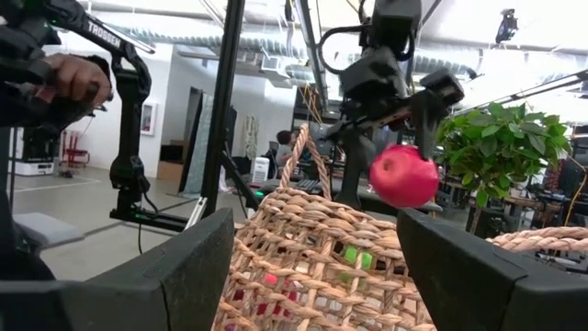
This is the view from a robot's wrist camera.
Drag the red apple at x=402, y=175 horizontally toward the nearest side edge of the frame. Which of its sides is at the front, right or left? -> Right.
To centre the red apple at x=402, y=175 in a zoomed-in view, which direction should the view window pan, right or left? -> Right.
